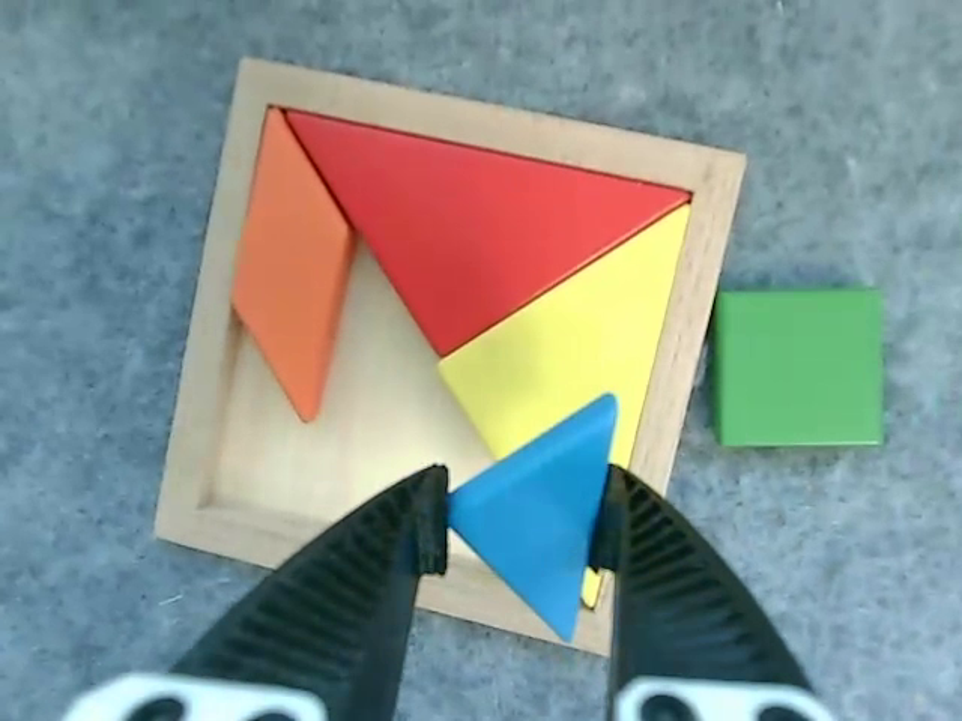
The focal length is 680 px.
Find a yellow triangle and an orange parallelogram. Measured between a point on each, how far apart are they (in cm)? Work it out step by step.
Yellow triangle: pixel (579, 353), depth ≈ 15.8 cm
Orange parallelogram: pixel (293, 277), depth ≈ 16.3 cm
Gap in the image plane ≈ 7.1 cm
Depth gap = 16.3 − 15.8 = 0.5 cm
Total distance = √(gap in the image plane² + depth gap²) = √(7.1² + 0.5²) = 7.1 cm
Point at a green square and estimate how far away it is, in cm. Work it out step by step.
Location: (797, 368)
Edges: (795, 290), (798, 444)
Span in pixels = √((798 − 795)² + (444 − 290)²) = 154 px
Real span ≈ 3.5 cm
Distance from the camera = focal length × real span ÷ span in pixels = 680 × 3.5 ÷ 154 = 15.5 cm
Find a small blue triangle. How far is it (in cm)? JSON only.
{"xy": [541, 487], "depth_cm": 11.2}
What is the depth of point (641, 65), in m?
0.16
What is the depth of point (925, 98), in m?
0.16
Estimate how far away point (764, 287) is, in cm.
16.2
